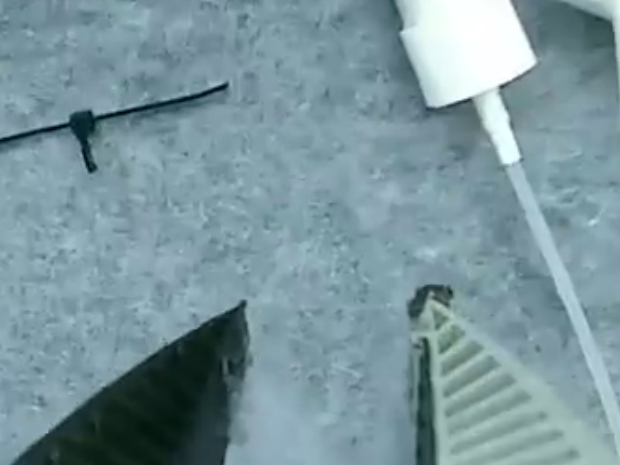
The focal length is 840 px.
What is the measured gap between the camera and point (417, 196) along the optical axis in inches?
7.45

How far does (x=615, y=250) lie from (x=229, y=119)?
3.56 inches

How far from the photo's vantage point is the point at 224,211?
0.195m

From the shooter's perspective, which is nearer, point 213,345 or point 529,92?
point 213,345

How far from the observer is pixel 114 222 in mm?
198

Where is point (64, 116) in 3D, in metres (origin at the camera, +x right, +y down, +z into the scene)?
(-0.056, -0.027, 0.191)

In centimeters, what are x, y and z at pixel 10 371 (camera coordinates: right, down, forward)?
(-7.7, 3.6, 21.5)

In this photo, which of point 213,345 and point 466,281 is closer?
point 213,345

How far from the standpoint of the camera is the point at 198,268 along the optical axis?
20.0 centimetres

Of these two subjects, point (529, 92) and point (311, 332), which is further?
point (311, 332)

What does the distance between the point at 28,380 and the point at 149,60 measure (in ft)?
0.296

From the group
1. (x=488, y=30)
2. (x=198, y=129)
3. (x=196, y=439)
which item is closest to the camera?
(x=196, y=439)

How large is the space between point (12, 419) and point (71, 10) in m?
0.108

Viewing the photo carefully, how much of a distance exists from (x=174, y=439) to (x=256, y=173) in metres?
0.093

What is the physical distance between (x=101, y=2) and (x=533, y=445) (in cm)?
13.2

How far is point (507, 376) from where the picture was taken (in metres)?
0.114

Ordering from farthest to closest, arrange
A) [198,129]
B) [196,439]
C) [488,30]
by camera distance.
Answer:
[198,129], [488,30], [196,439]

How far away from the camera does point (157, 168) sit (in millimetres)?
193

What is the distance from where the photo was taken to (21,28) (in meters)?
0.185

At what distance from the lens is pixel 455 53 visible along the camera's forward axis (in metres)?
0.163

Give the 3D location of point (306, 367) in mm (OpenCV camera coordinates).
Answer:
(-1, 33, 207)

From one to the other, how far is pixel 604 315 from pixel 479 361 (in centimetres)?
8.9

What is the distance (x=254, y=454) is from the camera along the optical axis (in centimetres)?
21.8
